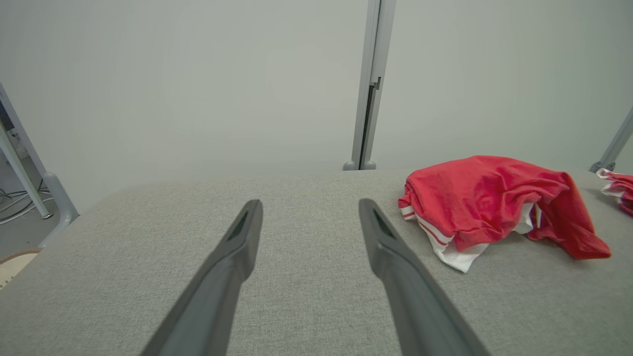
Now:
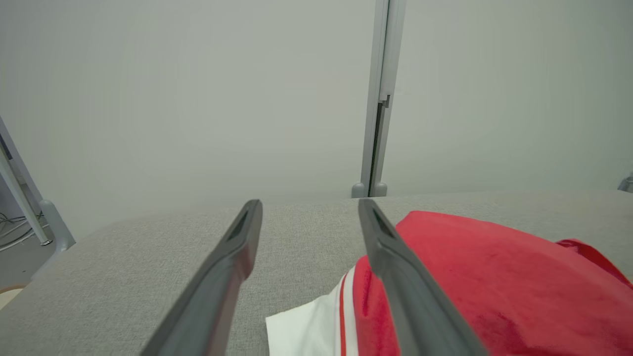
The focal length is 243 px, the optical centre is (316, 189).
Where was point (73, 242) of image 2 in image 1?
[76, 214]
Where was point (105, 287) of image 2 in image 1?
[133, 234]
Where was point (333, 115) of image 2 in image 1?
[327, 95]
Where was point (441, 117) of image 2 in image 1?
[427, 100]
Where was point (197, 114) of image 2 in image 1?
[198, 91]
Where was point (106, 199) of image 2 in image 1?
[109, 171]
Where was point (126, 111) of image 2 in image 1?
[129, 86]
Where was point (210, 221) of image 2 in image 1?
[218, 185]
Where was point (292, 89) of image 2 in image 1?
[289, 69]
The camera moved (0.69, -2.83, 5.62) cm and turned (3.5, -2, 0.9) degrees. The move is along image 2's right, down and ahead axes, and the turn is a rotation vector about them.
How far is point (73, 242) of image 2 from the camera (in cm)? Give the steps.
Match in image 1: (76, 214)
Lens distortion: too large to triangulate
Depth ≈ 76.6 cm
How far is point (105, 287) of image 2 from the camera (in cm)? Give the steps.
Match in image 1: (133, 234)
Lens distortion: too large to triangulate
Depth ≈ 26.5 cm
